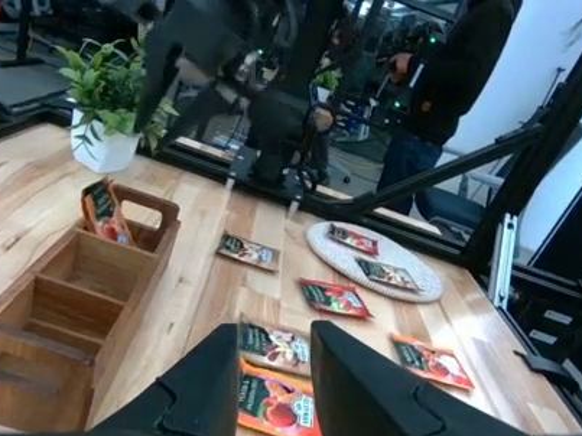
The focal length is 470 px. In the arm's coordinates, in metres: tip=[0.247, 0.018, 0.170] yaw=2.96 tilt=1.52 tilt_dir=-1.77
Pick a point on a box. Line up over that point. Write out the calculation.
Box: pixel (59, 325)
Where the gripper would land: below the image
Error right in the image ~ -0.095 m
Error up in the image ~ 0.194 m
Image right, in the arm's axes = (cos(yaw), sin(yaw)) = (cos(2.96), sin(2.96)) = (-0.984, 0.181)
Image up, in the arm's axes = (-sin(yaw), cos(yaw)) = (-0.181, -0.984)
Move = error right * image right + error up * image up = -0.095 * (-0.984, 0.181) + 0.194 * (-0.181, -0.984) = (0.058, -0.208) m
Target = tip + move = (0.247, 0.018) + (0.058, -0.208) = (0.305, -0.190) m
Length of the move = sqrt(0.058**2 + (-0.208)**2) = 0.216 m
Lined up before the move (within 0.02 m)? 0.216 >= 0.02, so no
